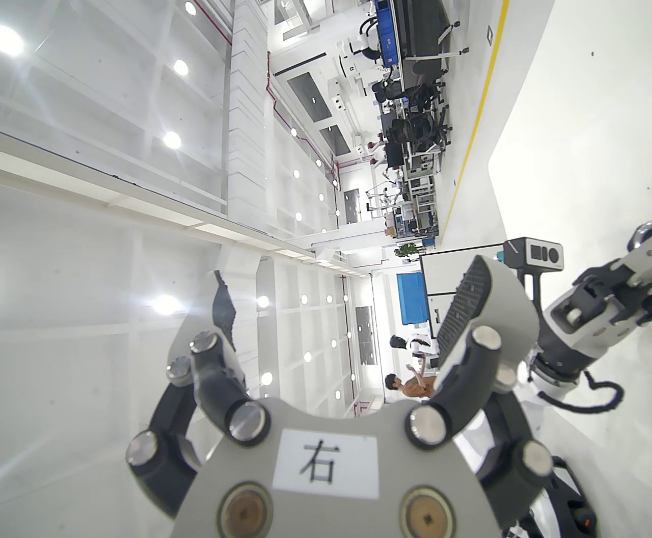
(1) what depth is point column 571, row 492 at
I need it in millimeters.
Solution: 1020
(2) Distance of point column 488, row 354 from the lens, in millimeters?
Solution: 82
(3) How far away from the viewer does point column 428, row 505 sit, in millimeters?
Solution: 55
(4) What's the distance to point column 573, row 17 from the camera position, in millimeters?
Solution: 289
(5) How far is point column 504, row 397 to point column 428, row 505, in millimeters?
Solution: 56
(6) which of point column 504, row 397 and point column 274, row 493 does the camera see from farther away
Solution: point column 504, row 397
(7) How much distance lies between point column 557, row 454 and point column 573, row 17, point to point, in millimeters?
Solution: 2340
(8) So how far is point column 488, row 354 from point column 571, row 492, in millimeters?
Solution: 1862
